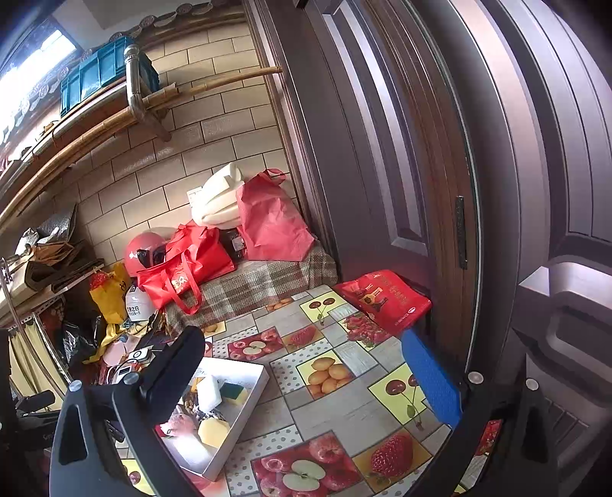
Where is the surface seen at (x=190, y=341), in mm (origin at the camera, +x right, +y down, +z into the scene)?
(-49, 36, 90)

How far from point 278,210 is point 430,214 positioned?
57.8cm

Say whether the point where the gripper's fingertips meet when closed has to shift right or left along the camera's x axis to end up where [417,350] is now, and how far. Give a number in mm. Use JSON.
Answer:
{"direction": "right", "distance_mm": 50}

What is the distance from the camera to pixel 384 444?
10.98 inches

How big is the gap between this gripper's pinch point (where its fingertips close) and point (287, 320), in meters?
0.613

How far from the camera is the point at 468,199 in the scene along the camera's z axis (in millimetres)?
337

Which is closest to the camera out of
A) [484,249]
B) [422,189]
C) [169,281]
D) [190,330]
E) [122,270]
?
[190,330]

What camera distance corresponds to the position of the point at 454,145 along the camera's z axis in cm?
31.8

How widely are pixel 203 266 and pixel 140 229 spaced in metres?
0.552

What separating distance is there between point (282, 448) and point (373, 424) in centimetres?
16.6

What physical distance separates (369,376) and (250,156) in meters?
1.108

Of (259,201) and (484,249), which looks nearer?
(484,249)

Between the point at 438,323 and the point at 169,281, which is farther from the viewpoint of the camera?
the point at 169,281

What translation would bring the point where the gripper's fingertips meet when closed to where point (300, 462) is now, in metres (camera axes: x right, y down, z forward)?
(-0.006, 0.303, 0.156)

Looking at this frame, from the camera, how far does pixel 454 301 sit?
449mm

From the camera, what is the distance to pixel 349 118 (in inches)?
31.93

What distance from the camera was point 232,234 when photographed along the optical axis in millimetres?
1030

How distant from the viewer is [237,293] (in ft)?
2.965

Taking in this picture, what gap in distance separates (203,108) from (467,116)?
1.196 meters

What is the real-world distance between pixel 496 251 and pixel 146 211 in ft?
4.560

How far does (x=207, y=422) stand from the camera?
348 millimetres

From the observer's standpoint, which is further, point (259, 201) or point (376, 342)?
point (259, 201)

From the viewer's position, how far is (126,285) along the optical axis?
91.9 cm

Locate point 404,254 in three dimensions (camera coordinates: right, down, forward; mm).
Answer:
(368, -19, 809)

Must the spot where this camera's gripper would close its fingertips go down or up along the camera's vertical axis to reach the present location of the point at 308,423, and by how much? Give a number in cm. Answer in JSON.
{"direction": "down", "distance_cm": 27.1}

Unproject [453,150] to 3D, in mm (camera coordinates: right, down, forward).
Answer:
(266, -194, 327)

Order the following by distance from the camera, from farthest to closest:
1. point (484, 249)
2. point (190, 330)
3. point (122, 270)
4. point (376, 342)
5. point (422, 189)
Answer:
point (122, 270) → point (422, 189) → point (376, 342) → point (484, 249) → point (190, 330)
